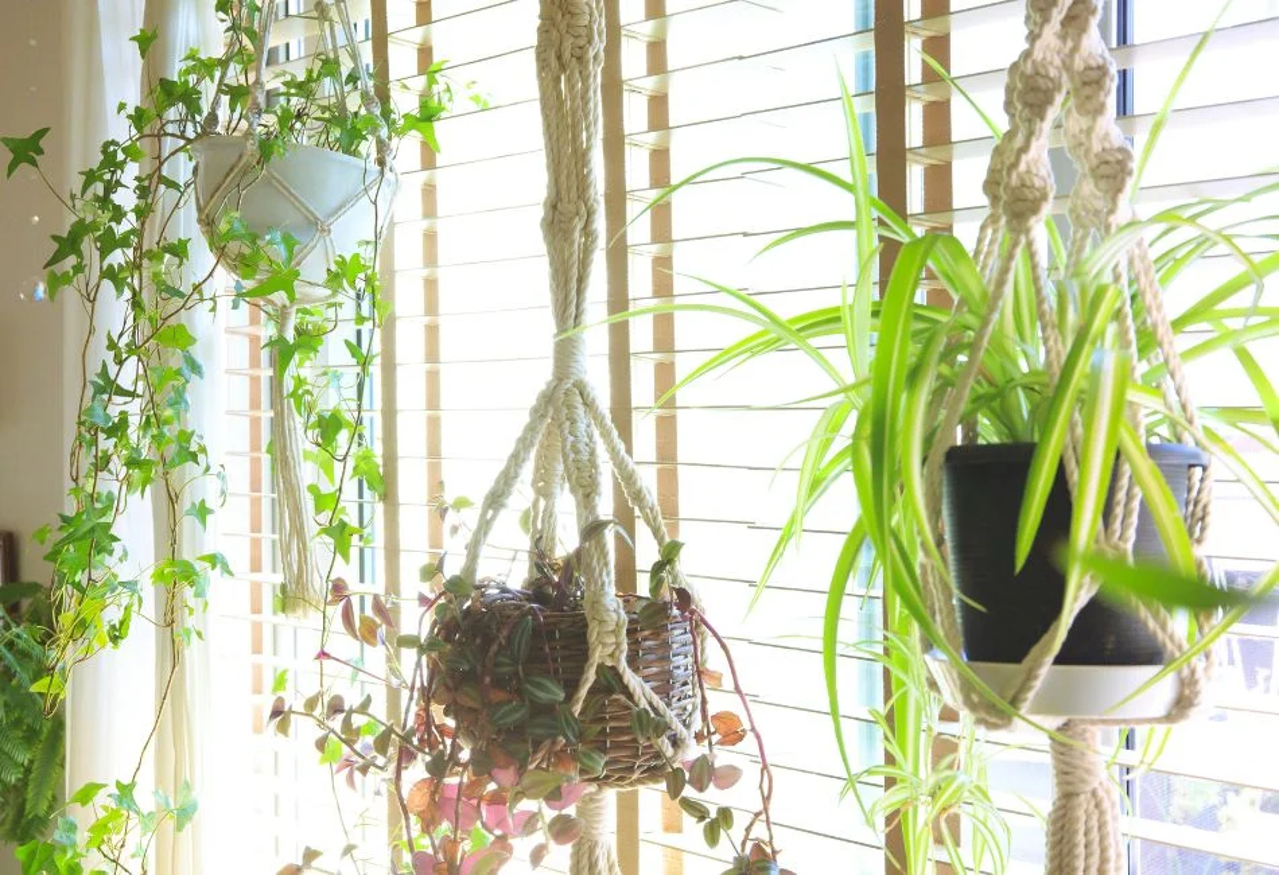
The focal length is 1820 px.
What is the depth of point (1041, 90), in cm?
108.0
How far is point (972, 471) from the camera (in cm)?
109.9
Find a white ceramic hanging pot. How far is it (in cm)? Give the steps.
Position in the image: (294, 199)
Edges: (197, 175), (385, 224)
Apparent size = √((385 - 197)² + (224 - 175)²) = 194 px
Physical size ≈ 18.2 cm
Depth = focal length · physical size / apparent size = 1820 · 18.2 / 194 = 170.7 cm
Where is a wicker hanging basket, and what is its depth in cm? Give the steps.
Position in the image: (567, 671)
Edges: (438, 657), (694, 708)
Apparent size = √((694 - 438)² + (708 - 657)²) = 261 px
Physical size ≈ 18.7 cm
Depth = focal length · physical size / apparent size = 1820 · 18.7 / 261 = 130.4 cm
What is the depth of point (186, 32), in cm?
203.9
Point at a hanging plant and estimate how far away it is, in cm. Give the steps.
Position in the image: (529, 719)
Edges: (279, 699), (759, 739)
Apparent size = √((759 - 279)² + (739 - 699)²) = 482 px
Physical size ≈ 35.1 cm
Depth = focal length · physical size / apparent size = 1820 · 35.1 / 482 = 132.5 cm
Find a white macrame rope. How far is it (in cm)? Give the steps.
Position in the image: (570, 391)
Edges: (556, 0), (603, 868)
Apparent size = √((603 - 556)² + (868 - 0)²) = 869 px
Physical size ≈ 63.4 cm
Depth = focal length · physical size / apparent size = 1820 · 63.4 / 869 = 132.8 cm
